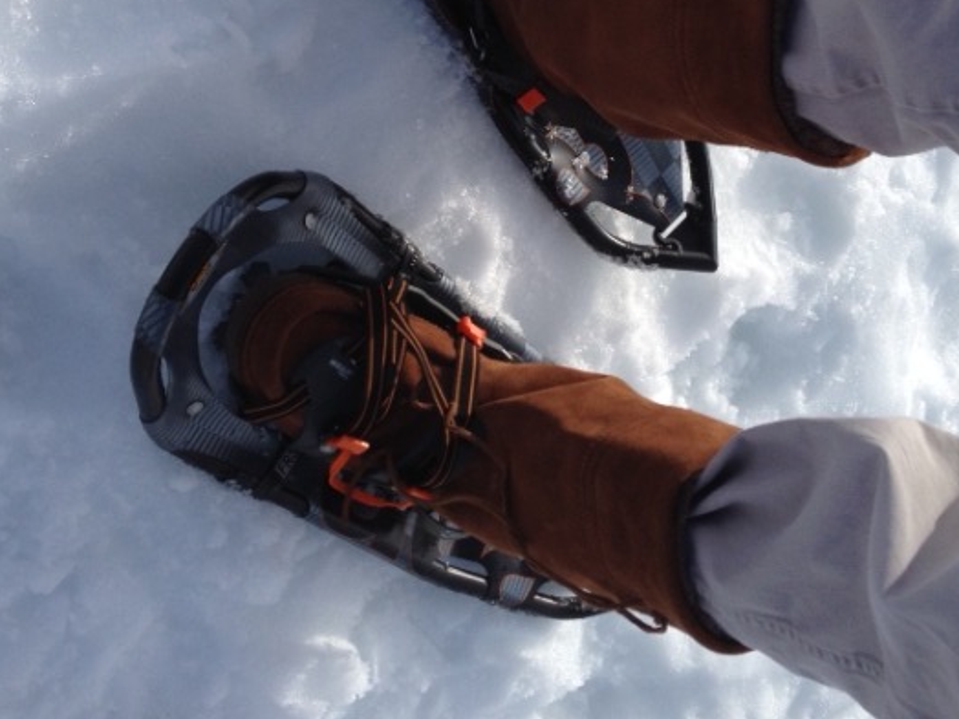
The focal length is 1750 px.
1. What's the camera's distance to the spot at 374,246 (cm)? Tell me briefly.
Measured from the camera, the spot at 374,246 is 102.2cm away.
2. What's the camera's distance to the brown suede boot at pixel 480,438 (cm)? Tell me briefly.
Measured from the camera, the brown suede boot at pixel 480,438 is 95.4cm away.
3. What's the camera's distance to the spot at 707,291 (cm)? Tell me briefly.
Measured from the camera, the spot at 707,291 is 113.0cm away.
